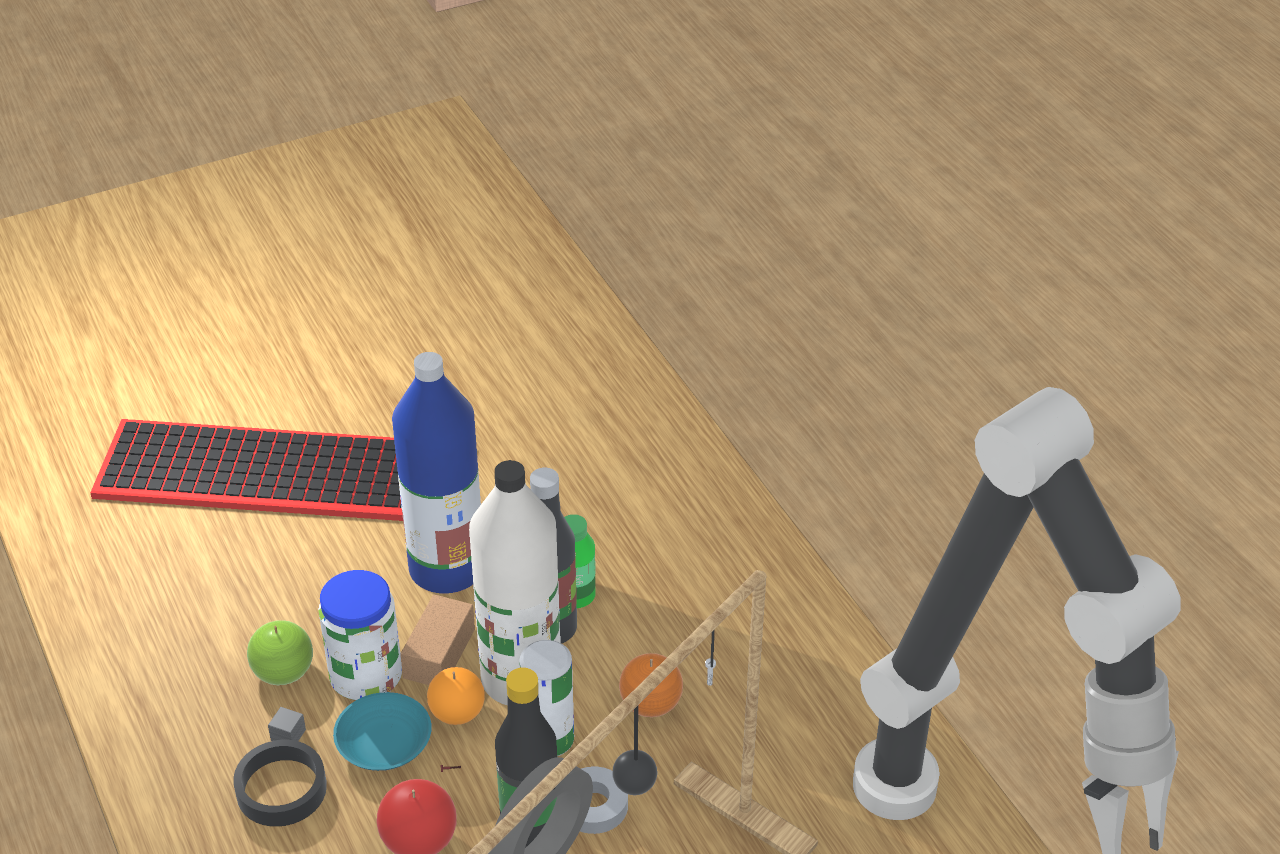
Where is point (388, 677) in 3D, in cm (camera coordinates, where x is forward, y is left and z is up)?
(214.3, 26.9, -26.8)

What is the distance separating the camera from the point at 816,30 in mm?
4592

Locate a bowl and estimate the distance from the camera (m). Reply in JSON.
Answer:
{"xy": [382, 731], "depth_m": 2.121}

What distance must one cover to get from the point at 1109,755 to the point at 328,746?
2.737ft

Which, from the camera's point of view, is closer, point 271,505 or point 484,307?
point 271,505

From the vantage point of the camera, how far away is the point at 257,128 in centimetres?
429.7

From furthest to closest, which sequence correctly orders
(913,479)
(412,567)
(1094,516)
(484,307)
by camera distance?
(913,479)
(484,307)
(412,567)
(1094,516)

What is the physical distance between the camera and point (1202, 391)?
12.092 feet

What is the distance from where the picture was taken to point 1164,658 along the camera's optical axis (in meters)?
3.214

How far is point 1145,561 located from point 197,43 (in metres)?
3.346

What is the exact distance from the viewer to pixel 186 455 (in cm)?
241.1

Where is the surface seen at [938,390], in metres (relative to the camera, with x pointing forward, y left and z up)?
(3.685, -0.550, 0.067)

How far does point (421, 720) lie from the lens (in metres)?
2.117

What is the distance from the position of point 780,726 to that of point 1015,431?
634 millimetres

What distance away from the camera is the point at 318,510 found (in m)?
2.354

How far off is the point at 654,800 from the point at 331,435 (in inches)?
26.07

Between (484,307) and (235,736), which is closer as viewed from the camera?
(235,736)

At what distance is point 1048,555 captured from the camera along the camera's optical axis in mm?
3380
